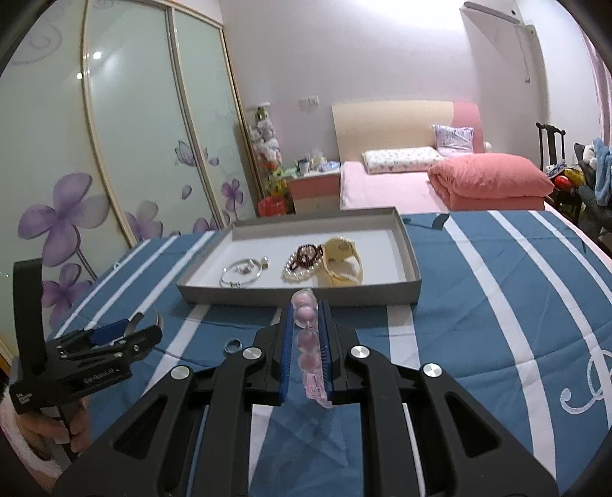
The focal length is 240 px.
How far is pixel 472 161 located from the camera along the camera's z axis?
0.961m

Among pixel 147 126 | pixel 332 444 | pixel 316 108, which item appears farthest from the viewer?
pixel 316 108

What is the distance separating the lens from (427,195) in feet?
4.079

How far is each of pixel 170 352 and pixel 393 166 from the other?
5.881 feet

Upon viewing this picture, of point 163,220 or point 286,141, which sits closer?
point 163,220

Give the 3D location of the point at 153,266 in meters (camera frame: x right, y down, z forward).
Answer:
(-0.347, 0.041, 0.456)

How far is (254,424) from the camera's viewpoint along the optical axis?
0.521 feet

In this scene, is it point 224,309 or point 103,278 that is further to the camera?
point 103,278

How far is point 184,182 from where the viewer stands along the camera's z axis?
1.347 m

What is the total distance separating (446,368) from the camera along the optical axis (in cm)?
16.7

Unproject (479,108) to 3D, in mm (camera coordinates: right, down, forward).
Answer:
(1735, -1398, 1558)

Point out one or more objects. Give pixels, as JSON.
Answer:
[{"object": "small ring", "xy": [233, 345]}, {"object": "pink bead bracelet", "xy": [306, 333]}]

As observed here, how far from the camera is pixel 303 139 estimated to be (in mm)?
2114

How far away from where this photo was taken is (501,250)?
27.8 centimetres

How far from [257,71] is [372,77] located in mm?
1092

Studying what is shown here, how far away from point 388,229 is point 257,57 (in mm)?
2337

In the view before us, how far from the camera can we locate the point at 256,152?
6.698 feet

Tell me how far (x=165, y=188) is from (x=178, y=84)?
2.565 ft
